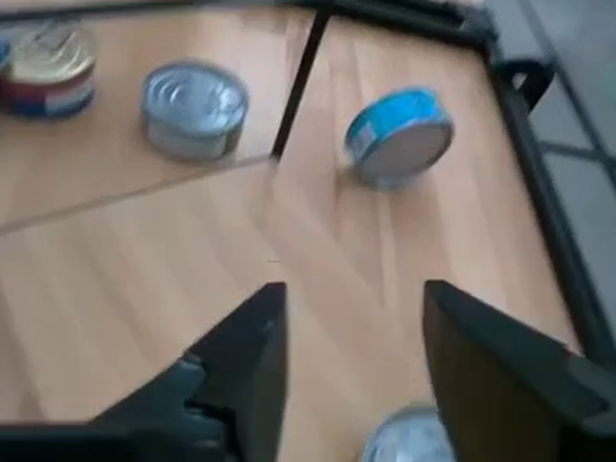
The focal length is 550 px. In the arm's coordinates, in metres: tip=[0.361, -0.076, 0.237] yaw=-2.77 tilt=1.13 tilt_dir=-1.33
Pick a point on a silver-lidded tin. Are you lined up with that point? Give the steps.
Silver-lidded tin: at (401, 461)
Where the gripper would land if lowered straight down: below the image
Offset right in the image ~ 0.084 m
Offset up in the image ~ 0.032 m
Image right, in the arm's axes = (cos(yaw), sin(yaw)) = (cos(-2.77), sin(-2.77)) = (-0.932, -0.363)
Image up, in the arm's axes = (-sin(yaw), cos(yaw)) = (0.363, -0.932)
Move = offset right * image right + offset up * image up = 0.084 * (-0.932, -0.363) + 0.032 * (0.363, -0.932) = (-0.067, -0.060) m
Target = tip + move = (0.361, -0.076) + (-0.067, -0.060) = (0.294, -0.136) m
Distance to move = sqrt((-0.067)**2 + (-0.060)**2) = 0.090 m
Lined up (within 0.02 m)? 0.090 >= 0.02, so no
